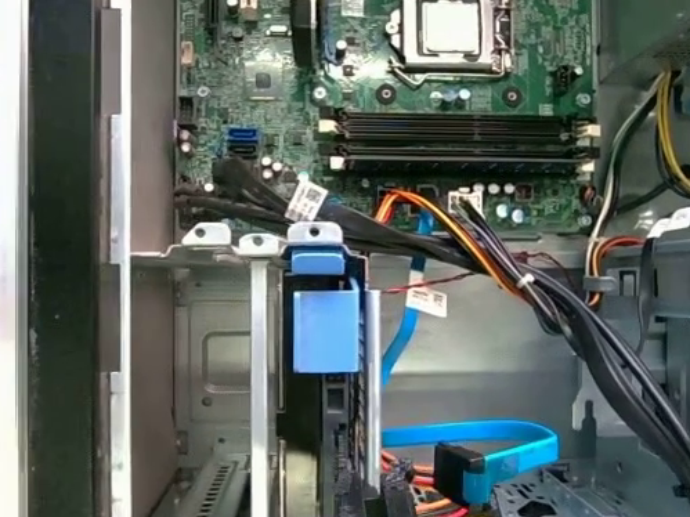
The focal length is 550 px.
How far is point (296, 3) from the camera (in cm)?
24.9
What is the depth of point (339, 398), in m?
0.184
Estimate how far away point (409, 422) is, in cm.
33.7
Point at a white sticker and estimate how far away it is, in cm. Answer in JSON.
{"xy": [423, 300], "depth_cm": 27.9}
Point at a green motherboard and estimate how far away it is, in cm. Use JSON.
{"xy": [242, 76], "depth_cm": 31.3}
